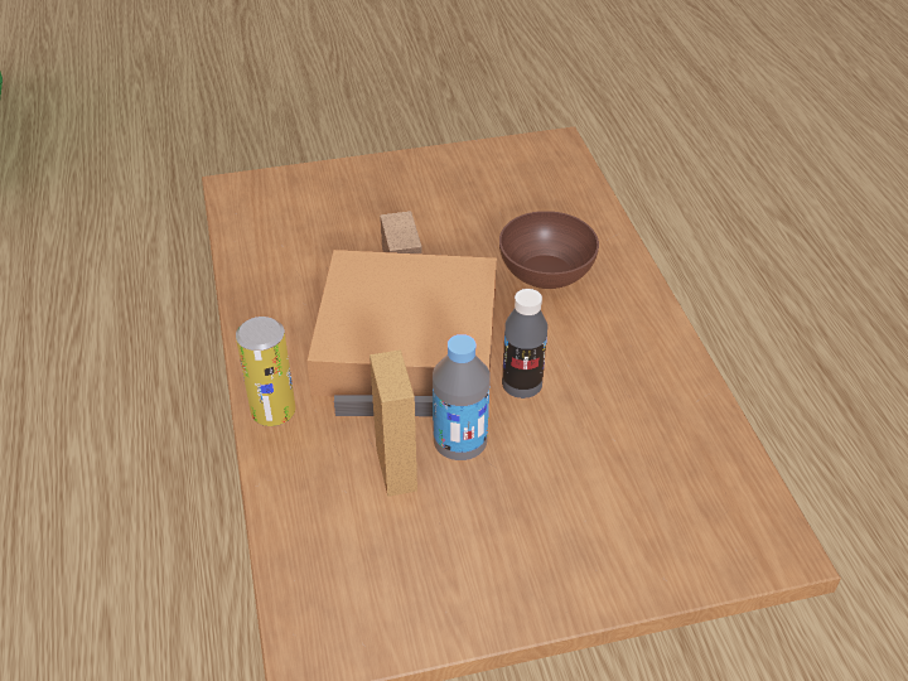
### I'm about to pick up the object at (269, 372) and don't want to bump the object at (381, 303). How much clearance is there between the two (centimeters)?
2.3

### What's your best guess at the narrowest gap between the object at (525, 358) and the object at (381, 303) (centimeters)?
1.5

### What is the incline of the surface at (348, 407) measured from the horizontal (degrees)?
88

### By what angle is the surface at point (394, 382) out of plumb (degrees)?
90

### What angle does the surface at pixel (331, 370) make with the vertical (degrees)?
0

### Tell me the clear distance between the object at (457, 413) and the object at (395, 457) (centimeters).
3.3

